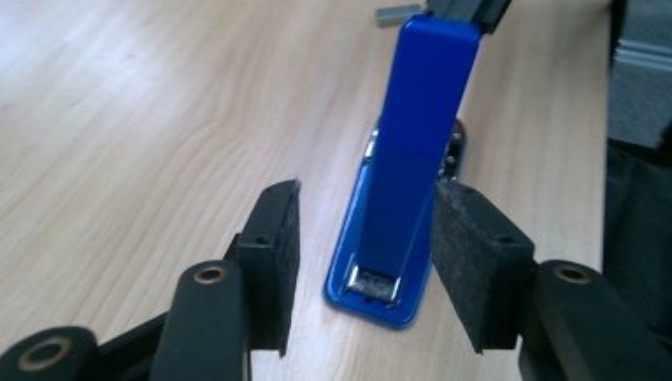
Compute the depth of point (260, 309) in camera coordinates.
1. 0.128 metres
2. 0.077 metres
2

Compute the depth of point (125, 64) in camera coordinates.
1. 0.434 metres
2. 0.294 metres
2

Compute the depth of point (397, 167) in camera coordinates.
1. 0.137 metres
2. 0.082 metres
1

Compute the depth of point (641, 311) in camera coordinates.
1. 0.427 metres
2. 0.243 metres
2

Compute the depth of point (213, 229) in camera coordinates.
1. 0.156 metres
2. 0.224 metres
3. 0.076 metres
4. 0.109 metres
2

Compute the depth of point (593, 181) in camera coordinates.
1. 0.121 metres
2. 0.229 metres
2

